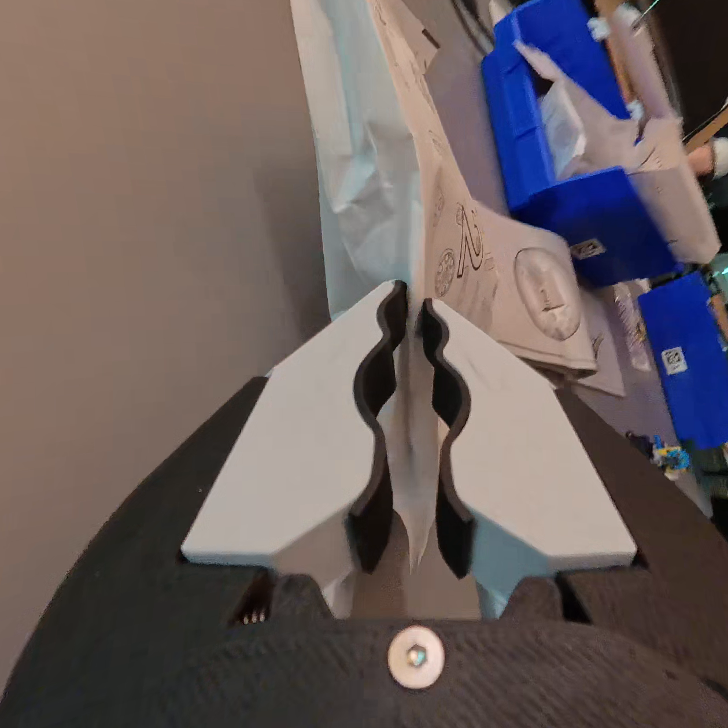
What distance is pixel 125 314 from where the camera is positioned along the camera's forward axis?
15.1 centimetres

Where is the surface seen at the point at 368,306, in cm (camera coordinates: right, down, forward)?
(0.2, -1.5, 12.0)

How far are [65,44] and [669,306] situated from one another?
0.866m

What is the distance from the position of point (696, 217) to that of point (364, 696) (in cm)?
51.3

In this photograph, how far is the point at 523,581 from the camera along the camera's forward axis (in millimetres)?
60

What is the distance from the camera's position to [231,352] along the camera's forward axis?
0.174m

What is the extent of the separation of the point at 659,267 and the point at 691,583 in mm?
586

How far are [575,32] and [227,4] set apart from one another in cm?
40.1

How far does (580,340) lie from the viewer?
384mm

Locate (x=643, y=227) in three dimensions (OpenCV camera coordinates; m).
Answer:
(0.283, -0.138, 0.429)

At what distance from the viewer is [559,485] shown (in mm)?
72

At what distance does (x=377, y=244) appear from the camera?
14.2cm

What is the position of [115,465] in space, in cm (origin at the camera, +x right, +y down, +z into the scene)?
(-6.6, 2.7, 14.0)

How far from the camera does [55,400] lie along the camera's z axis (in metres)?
0.134

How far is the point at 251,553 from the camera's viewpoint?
0.224ft

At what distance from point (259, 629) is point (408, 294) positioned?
0.321 feet

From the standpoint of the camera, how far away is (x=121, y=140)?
16.3 centimetres
